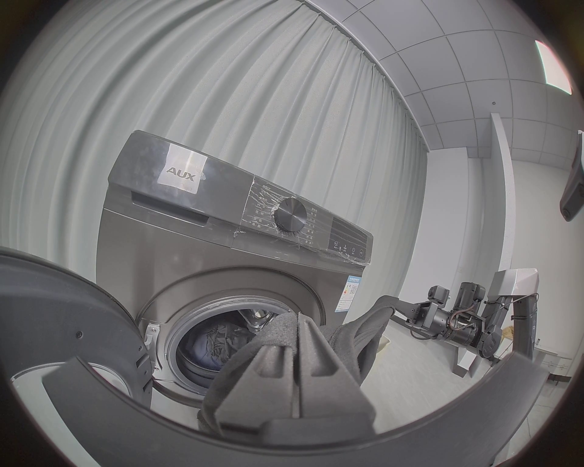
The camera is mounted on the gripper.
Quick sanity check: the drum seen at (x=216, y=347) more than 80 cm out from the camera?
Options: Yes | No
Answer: No
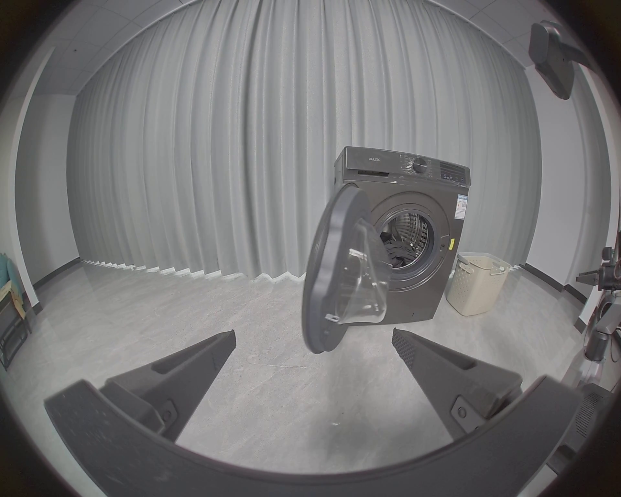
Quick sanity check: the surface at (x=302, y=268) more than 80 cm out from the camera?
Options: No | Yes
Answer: Yes
